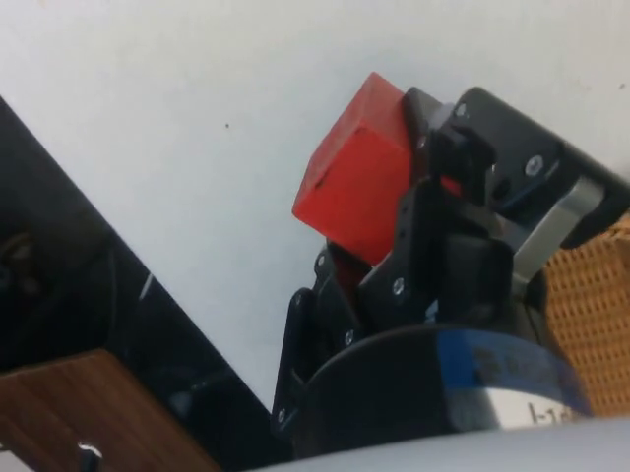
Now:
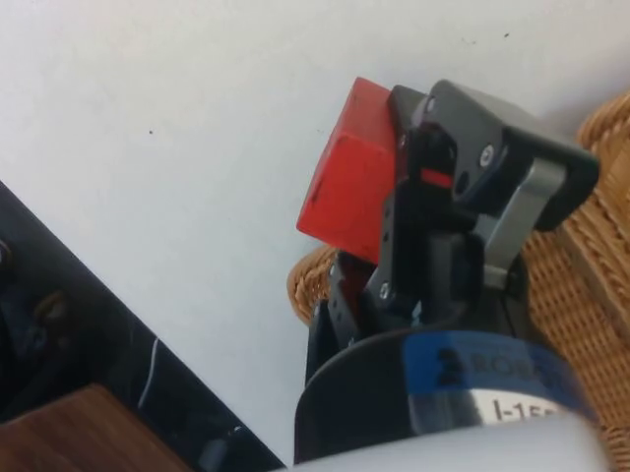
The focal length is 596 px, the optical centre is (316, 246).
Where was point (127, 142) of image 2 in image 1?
[199, 129]
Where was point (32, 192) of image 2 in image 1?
[82, 164]
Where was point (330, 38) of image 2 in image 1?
[443, 59]
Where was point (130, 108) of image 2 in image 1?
[210, 97]
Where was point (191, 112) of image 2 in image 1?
[276, 110]
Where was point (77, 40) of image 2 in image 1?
[166, 22]
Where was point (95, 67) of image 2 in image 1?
[181, 51]
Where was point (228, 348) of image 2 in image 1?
[262, 335]
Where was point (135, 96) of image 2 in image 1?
[218, 86]
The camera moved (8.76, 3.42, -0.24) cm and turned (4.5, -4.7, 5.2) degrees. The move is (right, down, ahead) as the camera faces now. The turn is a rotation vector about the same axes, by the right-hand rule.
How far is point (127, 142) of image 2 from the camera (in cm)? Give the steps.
Same point in image 1: (199, 129)
Lens distortion: small
Corrected for the turn = (199, 129) rotated by (-4.5, 4.7, -5.2) degrees = (242, 187)
Shift in x = 242 - 127 = 115 px
Pixels from centre = 242 - 316 = -74 px
Depth = (focal length · move right - pixels from centre · move ahead) / shift = (596 · 8.76 - (-74) · (-0.24)) / 115 = (5220.96 - 17.76) / 115 = 5203.2 / 115 = 45.2 cm
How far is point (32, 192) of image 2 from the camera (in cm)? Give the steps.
Same point in image 1: (82, 164)
Lens distortion: small
Corrected for the turn = (82, 164) rotated by (-4.5, 4.7, -5.2) degrees = (134, 231)
Shift in x = 134 - 32 = 102 px
Pixels from centre = 134 - 316 = -182 px
Depth = (focal length · move right - pixels from centre · move ahead) / shift = (596 · 8.76 - (-182) · (-0.24)) / 102 = (5220.96 - 43.68) / 102 = 5177.28 / 102 = 50.8 cm
